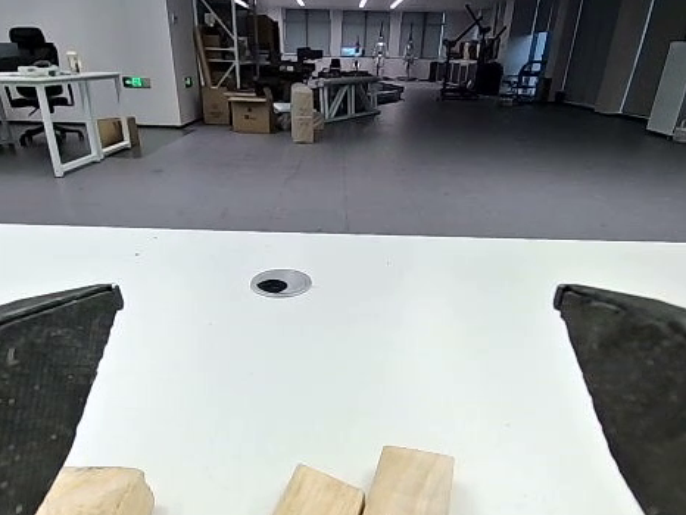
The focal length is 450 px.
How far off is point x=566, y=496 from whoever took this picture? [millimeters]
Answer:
226 mm
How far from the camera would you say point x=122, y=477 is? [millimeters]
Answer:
200 mm
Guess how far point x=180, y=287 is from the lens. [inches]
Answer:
16.4 in
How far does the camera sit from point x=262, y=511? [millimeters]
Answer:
214 mm
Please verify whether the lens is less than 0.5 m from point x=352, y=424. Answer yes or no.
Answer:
yes
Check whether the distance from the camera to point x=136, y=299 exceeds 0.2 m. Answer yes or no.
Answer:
yes
